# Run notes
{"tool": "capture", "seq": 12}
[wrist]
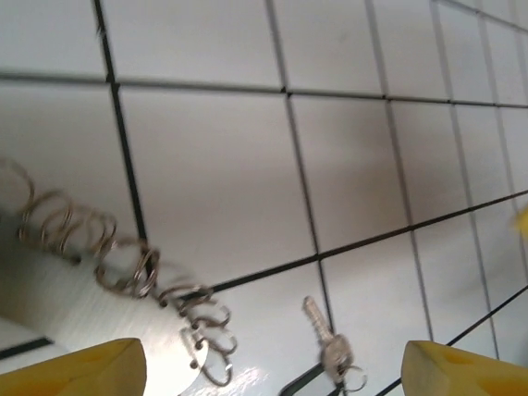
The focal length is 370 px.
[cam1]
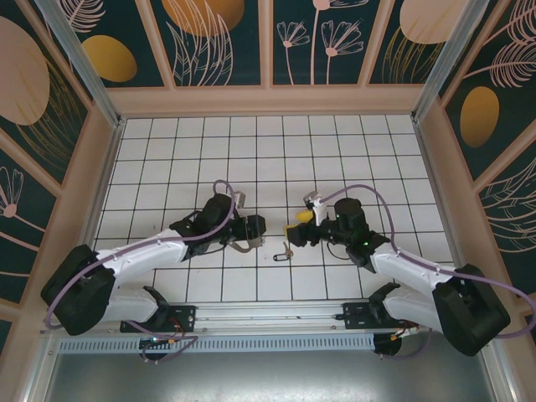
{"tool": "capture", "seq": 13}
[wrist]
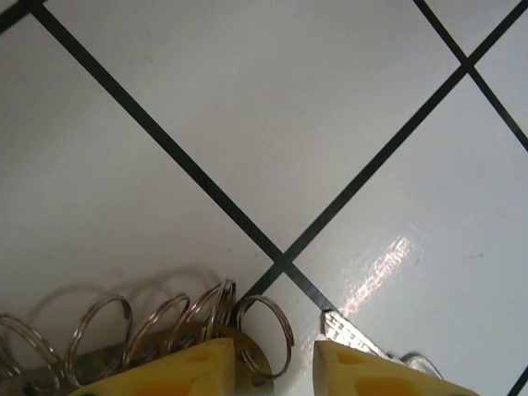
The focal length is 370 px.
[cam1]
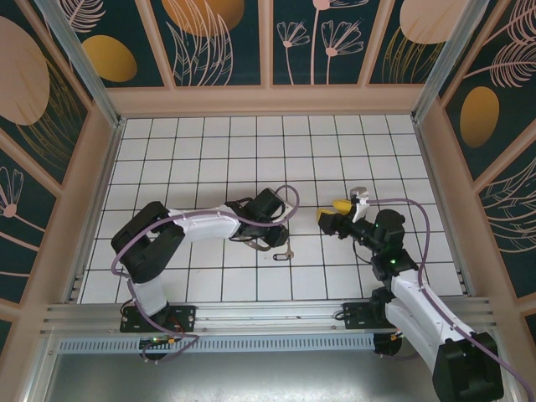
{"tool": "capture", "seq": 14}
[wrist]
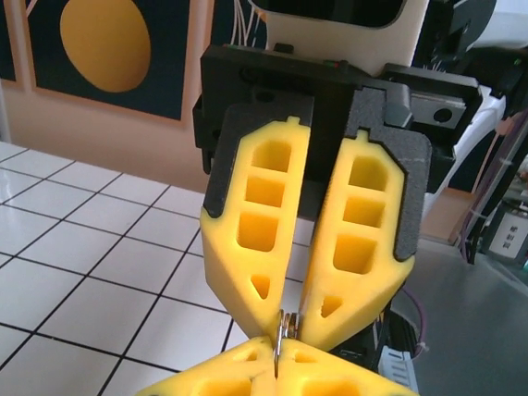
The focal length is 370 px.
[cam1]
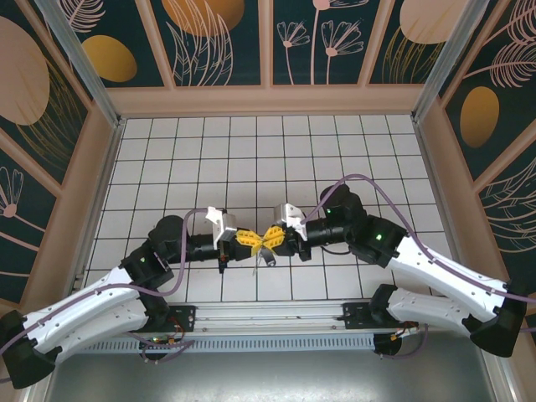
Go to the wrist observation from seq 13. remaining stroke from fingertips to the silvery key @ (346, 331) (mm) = 22
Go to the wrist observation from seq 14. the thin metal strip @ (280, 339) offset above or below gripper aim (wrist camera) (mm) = up by 9
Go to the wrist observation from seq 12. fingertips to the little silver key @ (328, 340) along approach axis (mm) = 95
